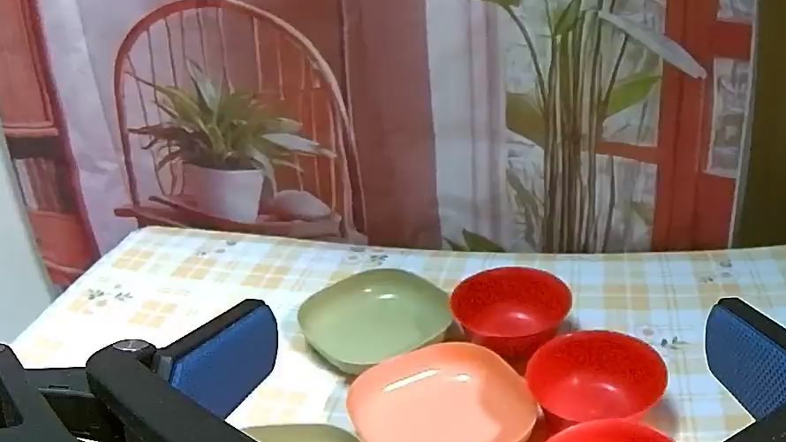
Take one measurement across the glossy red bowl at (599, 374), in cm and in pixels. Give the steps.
Physical size ~ 11.4 cm
Edge pixels: (528, 386), (665, 366)
Size in pixels = sqrt((665 - 528)**2 + (386 - 366)**2) = 138 px
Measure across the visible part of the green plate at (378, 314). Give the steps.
Physical size ~ 14.7 cm
Edge pixels: (307, 342), (441, 289)
Size in pixels = sqrt((441 - 307)**2 + (342 - 289)**2) = 144 px
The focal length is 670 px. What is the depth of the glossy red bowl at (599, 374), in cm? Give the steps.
Depth = focal length * physical size / size in pixels = 670 * 11.4 / 138 = 55.3 cm
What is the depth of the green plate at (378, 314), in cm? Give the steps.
Depth = focal length * physical size / size in pixels = 670 * 14.7 / 144 = 68.4 cm
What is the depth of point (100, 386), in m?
0.073
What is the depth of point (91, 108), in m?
0.919
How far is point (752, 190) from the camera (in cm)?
78.0
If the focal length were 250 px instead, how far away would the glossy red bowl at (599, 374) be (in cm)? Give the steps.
Depth = focal length * physical size / size in pixels = 250 * 11.4 / 138 = 20.7 cm
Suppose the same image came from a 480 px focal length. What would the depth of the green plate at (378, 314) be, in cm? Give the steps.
Depth = focal length * physical size / size in pixels = 480 * 14.7 / 144 = 49.0 cm
